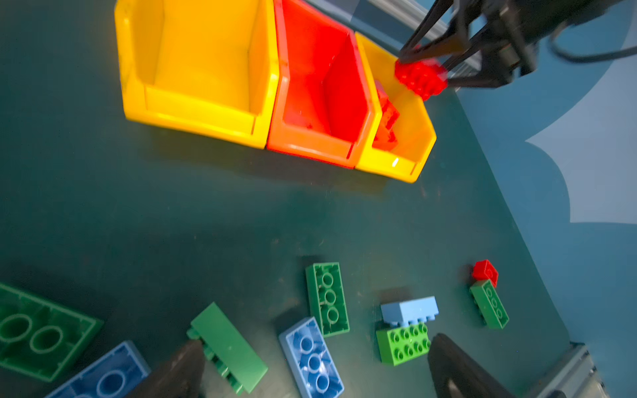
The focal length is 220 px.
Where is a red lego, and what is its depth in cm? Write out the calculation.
Pixel: (485, 271)
Endpoints: (474, 266), (498, 276)
Apparent size = sqrt((498 - 474)^2 + (276 - 266)^2) = 26 px
Real size: about 4.2 cm
Depth = focal length * real size / apparent size = 220 * 4.2 / 26 = 35.5 cm
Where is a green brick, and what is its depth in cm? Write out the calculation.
Pixel: (328, 308)
Endpoints: (309, 302), (344, 296)
Apparent size = sqrt((344 - 309)^2 + (302 - 296)^2) = 36 px
Real size: about 3.6 cm
Depth = focal length * real size / apparent size = 220 * 3.6 / 36 = 22.0 cm
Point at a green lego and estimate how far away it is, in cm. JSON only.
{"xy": [240, 365], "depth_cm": 15.9}
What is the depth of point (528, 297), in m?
0.451
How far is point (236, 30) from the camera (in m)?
0.283
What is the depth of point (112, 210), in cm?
18.0
